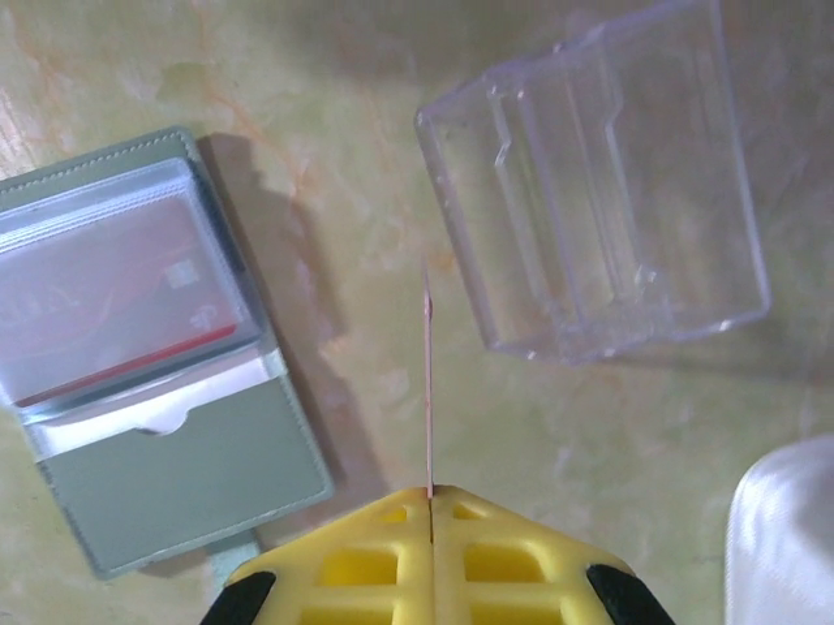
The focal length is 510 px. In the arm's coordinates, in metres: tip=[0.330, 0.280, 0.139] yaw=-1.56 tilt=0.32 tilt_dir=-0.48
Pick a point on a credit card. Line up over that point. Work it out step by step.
Credit card: at (428, 378)
Where the gripper would land: (381, 357)
Error right in the picture ≈ 0.020 m
Error up in the picture ≈ -0.011 m
Picture right, in the arm's axes = (cos(yaw), sin(yaw)) = (cos(-1.56), sin(-1.56)) = (0.011, -1.000)
Picture up, in the arm's axes = (-sin(yaw), cos(yaw)) = (1.000, 0.011)
Move = error right × picture right + error up × picture up = 0.020 × (0.011, -1.000) + (-0.011) × (1.000, 0.011) = (-0.011, -0.020) m
New position = tip + move = (0.330, 0.280) + (-0.011, -0.020) = (0.319, 0.260) m
Length of the move = √((-0.011)² + (-0.020)²) = 0.023 m
Lined up before the move (within 0.02 m)? 0.023 ≥ 0.02, so no
